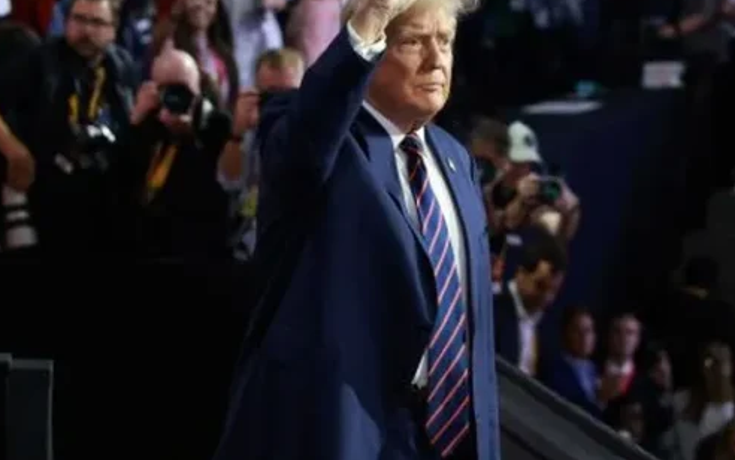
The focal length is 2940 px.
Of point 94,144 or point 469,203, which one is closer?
point 469,203

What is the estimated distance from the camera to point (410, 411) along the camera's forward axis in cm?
425

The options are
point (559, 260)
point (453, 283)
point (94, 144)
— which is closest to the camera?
point (453, 283)

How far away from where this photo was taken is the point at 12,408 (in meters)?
4.87

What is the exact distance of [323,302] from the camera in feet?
13.7

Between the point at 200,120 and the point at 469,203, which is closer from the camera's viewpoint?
the point at 469,203

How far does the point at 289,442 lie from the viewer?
4.16 metres

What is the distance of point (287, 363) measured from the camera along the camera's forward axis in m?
4.16

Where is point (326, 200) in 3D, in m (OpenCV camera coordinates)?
(-0.06, -0.04, 4.18)

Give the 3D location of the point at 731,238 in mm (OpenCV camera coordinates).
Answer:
(1688, 40, 13605)

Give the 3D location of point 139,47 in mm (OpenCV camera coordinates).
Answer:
(-829, -668, 10788)

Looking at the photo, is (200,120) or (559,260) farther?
(559,260)

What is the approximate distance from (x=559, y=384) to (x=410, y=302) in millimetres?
6562

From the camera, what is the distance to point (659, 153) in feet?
44.8

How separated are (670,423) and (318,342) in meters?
7.33

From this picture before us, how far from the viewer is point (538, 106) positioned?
13.0 m

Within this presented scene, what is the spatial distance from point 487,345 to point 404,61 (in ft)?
1.44

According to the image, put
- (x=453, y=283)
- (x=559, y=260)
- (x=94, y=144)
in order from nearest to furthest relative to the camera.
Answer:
(x=453, y=283) → (x=94, y=144) → (x=559, y=260)

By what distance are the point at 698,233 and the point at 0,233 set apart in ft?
19.9

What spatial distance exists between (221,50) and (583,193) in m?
3.23

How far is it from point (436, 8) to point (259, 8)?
739 cm

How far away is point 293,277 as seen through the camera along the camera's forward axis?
13.8 ft

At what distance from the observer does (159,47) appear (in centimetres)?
968
